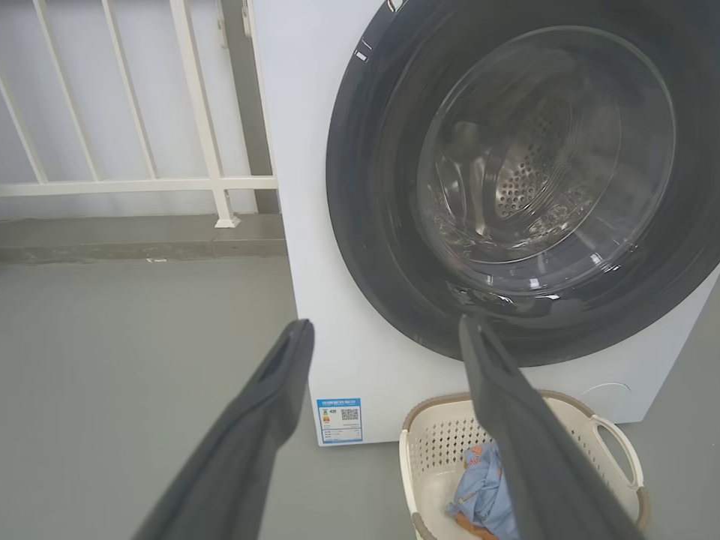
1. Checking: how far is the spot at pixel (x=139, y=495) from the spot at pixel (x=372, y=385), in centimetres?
37.3 cm
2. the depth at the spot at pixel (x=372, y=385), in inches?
20.8 in
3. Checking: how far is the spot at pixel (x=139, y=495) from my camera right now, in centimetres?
56.0 cm
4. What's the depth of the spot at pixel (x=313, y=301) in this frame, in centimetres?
45.5 cm
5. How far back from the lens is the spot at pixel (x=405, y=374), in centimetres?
52.1 cm
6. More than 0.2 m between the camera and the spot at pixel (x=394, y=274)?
Yes
